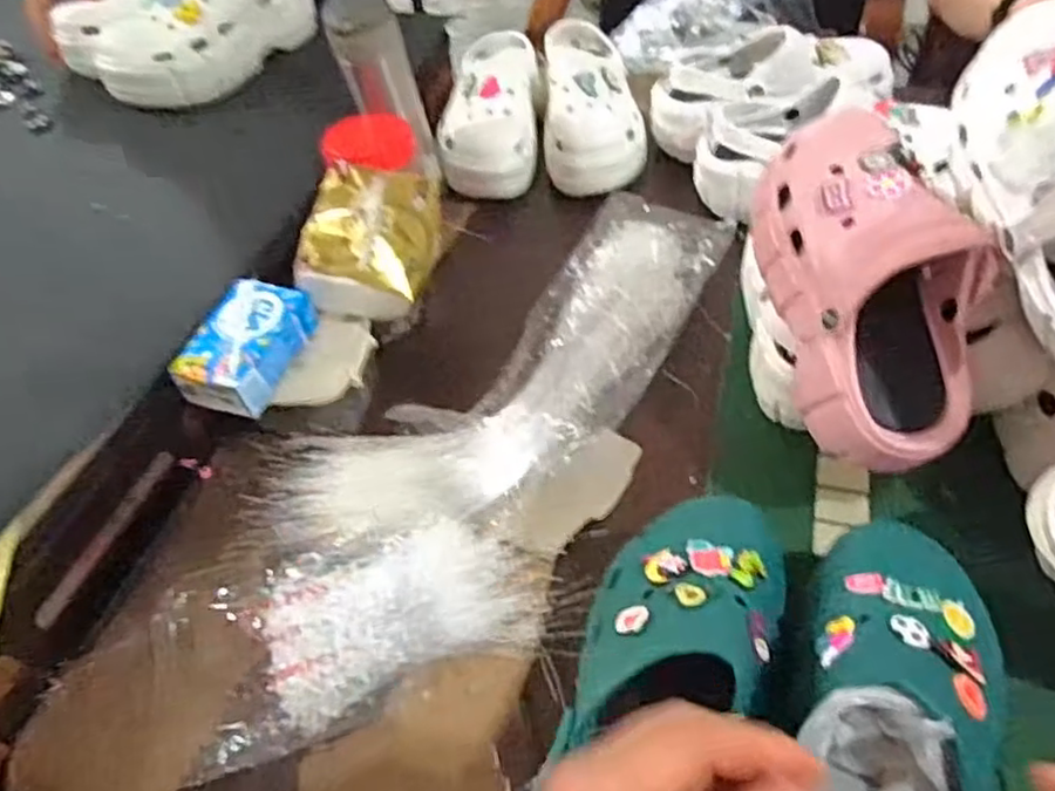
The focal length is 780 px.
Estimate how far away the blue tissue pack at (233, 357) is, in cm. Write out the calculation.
Opposite edges: (279, 285), (206, 408)
Real size ≈ 11.6 cm
Apparent size = √((279 - 206)² + (408 - 285)²) = 143 px
Depth = focal length × real size / apparent size = 780 × 11.6 / 143 = 63.3 cm
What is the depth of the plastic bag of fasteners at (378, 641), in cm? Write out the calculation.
Opposite edges: (198, 760), (547, 601)
Real size ≈ 26.4 cm
Apparent size = √((547 - 198)² + (760 - 601)²) = 384 px
Depth = focal length × real size / apparent size = 780 × 26.4 / 384 = 53.6 cm
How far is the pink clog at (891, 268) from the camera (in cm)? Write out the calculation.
Opposite edges: (840, 108), (935, 460)
Real size ≈ 25.2 cm
Apparent size = √((935 - 840)² + (460 - 108)²) = 365 px
Depth = focal length × real size / apparent size = 780 × 25.2 / 365 = 53.9 cm
